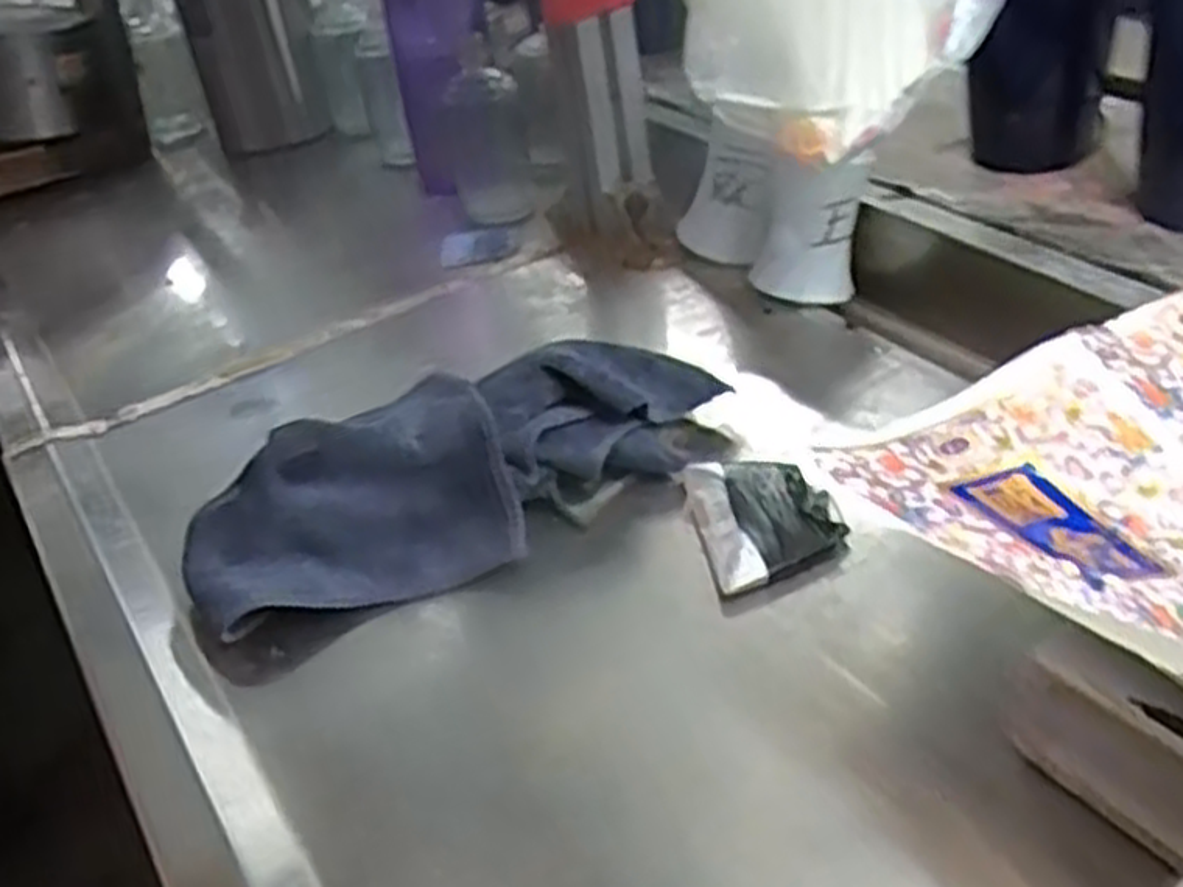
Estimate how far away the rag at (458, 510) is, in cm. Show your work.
Edges: (182, 568), (730, 386)
True span ≈ 26.6 cm
Apparent span = √((730 − 182)² + (568 − 386)²) = 577 px
Focal length ≈ 1110 px
Depth = focal length × true span ÷ apparent span = 1110 × 26.6 ÷ 577 = 51.2 cm
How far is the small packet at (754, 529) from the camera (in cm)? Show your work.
Edges: (699, 542), (831, 496)
True span ≈ 6.1 cm
Apparent span = √((831 − 699)² + (542 − 496)²) = 140 px
Depth = focal length × true span ÷ apparent span = 1110 × 6.1 ÷ 140 = 48.4 cm
